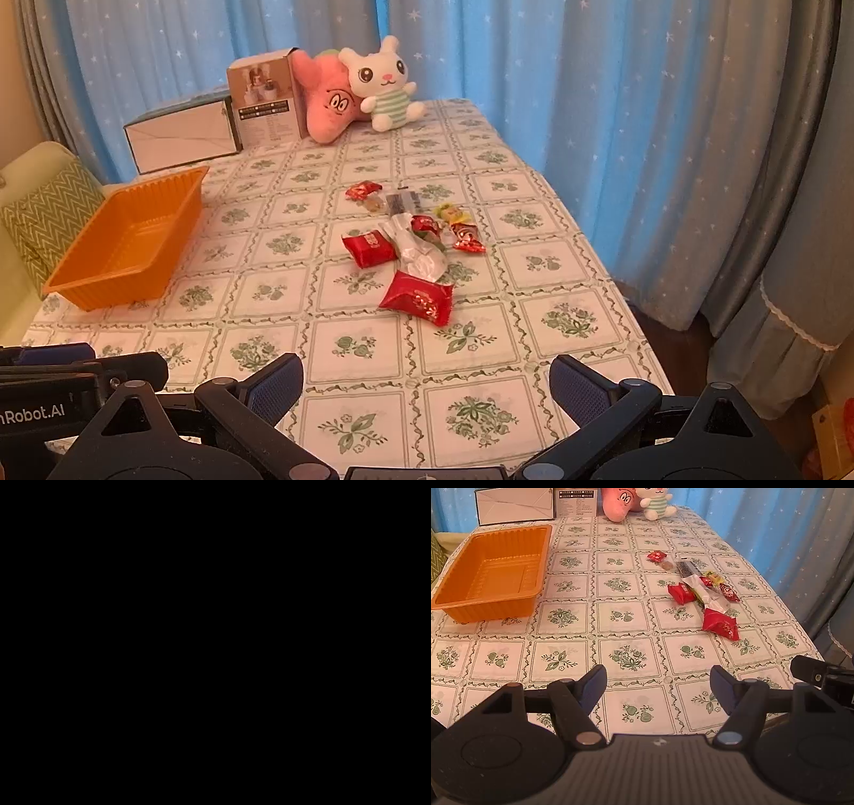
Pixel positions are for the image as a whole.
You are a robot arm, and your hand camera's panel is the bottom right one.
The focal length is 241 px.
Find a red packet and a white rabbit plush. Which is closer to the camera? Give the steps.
Red packet: at (721, 624), depth ≈ 39.5 cm
White rabbit plush: at (654, 493), depth ≈ 69.3 cm
Comparison: 39.5 < 69.3
Answer: red packet
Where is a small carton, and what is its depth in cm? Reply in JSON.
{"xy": [578, 489], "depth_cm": 65.0}
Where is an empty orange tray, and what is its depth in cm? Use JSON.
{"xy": [493, 571], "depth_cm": 44.5}
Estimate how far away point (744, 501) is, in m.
0.962
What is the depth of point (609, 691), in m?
0.305
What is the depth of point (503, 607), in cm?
32.6
